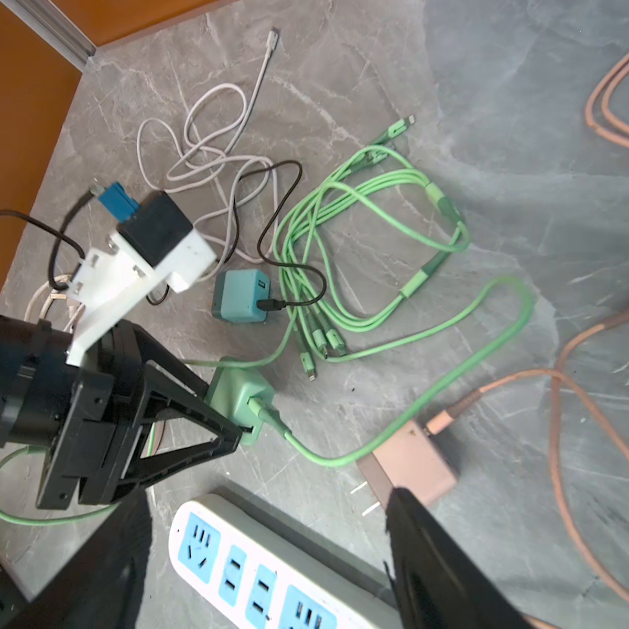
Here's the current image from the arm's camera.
Input: When a scanner sweeps this picture from top to bottom, does it reach the teal cube charger later than the white power strip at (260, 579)?
Output: no
Input: If a scanner read this picture from top to bottom, which of the teal cube charger or the white power strip would get scanned first?
Output: the teal cube charger
